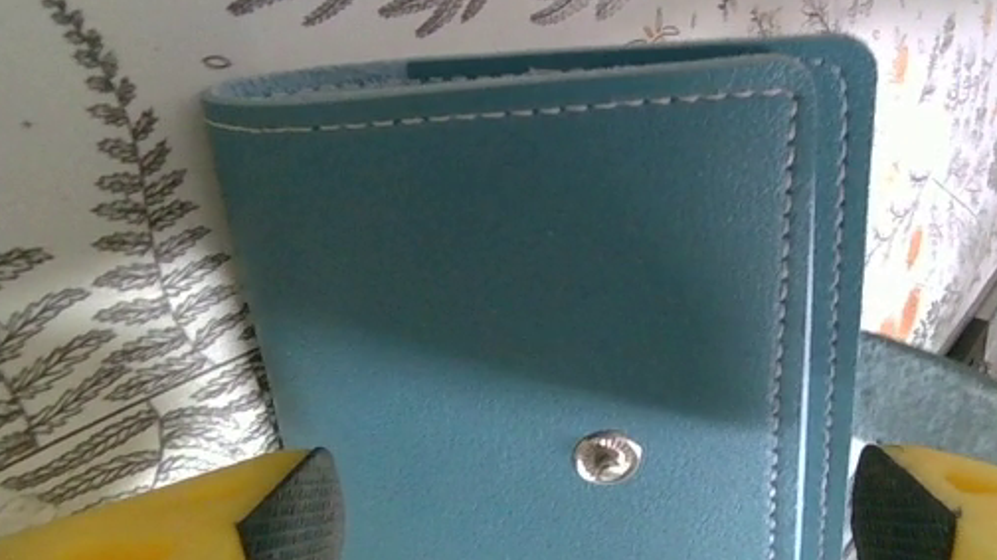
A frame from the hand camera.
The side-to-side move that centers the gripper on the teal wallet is 0.7 centimeters left.
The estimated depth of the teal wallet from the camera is 9.4 centimeters.
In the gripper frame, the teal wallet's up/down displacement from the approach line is 2.0 centimeters up.
